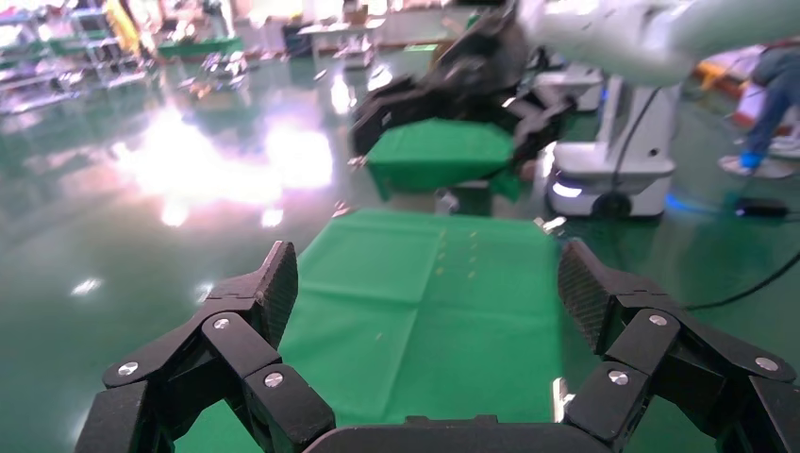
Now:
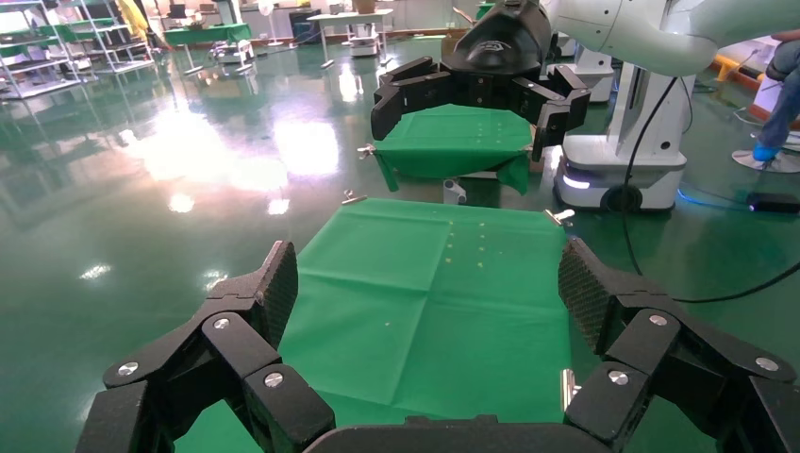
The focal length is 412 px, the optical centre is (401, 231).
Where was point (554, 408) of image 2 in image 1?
[546, 416]
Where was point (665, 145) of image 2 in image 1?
[653, 153]
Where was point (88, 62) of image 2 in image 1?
[79, 77]
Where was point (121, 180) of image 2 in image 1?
[112, 194]
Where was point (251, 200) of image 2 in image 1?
[244, 211]
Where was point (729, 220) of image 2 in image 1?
[719, 225]
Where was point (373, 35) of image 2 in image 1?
[364, 47]
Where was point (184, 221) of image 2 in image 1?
[177, 233]
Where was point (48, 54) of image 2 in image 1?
[39, 69]
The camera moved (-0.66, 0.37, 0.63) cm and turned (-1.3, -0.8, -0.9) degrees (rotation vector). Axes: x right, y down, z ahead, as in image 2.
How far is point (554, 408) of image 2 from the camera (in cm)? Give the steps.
In image 1: (546, 416)
Lens distortion: small
With the camera's turn undone = (546, 416) rotated by (1.3, 0.8, 0.9) degrees = (548, 408)
Shift in x = 548 − 554 = -6 px, too small to triangulate
Estimated depth ≈ 60.7 cm
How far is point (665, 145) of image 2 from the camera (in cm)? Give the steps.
In image 1: (653, 153)
Lens distortion: small
With the camera's turn undone = (653, 153) rotated by (1.3, 0.8, 0.9) degrees = (663, 147)
Shift in x = 663 − 665 = -2 px, too small to triangulate
Estimated depth ≈ 184.5 cm
